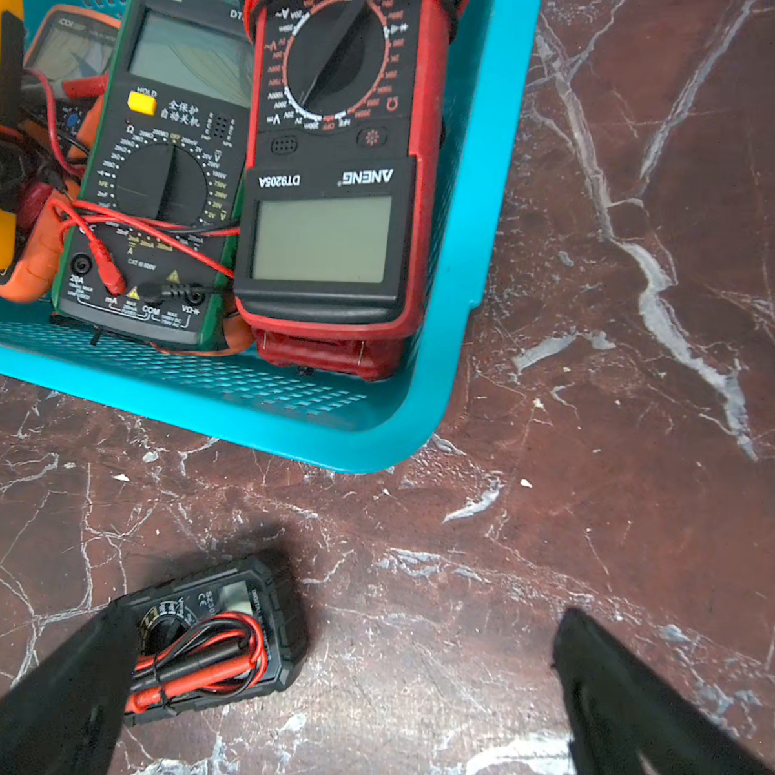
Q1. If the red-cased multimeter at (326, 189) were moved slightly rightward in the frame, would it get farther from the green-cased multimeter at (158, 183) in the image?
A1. Yes.

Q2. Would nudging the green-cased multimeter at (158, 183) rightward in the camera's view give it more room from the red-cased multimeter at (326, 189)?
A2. No.

